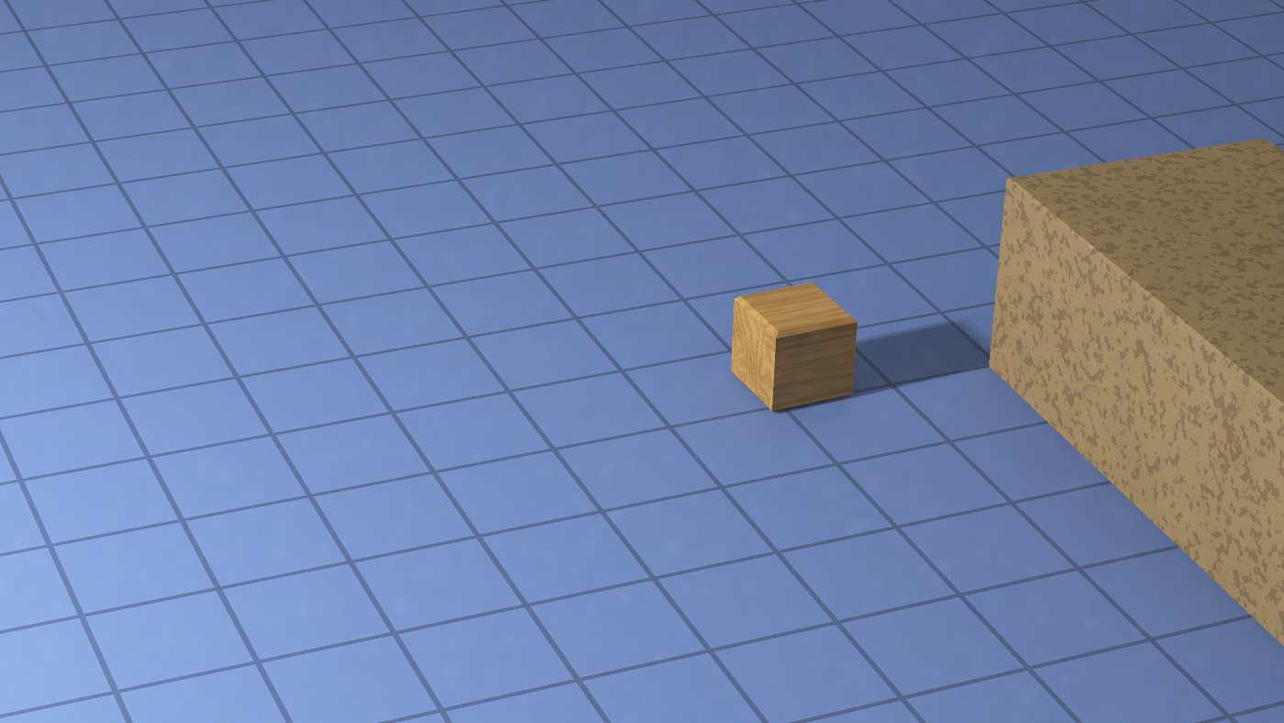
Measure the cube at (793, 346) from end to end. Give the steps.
Physical span ≈ 4.0 cm
Edges: (732, 358), (856, 334)
Span in the image = √((856 - 732)² + (358 - 334)²) = 126 px
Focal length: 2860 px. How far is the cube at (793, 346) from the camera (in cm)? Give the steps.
Distance from the camera = focal length · physical span / span in the image = 2860 · 4.0 / 126 = 90.8 cm
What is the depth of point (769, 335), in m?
0.850
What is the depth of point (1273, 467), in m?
0.747
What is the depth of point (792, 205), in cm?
98.9
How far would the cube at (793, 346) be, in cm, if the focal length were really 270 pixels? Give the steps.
Distance from the camera = focal length · physical span / span in the image = 270 · 4.0 / 126 = 8.6 cm
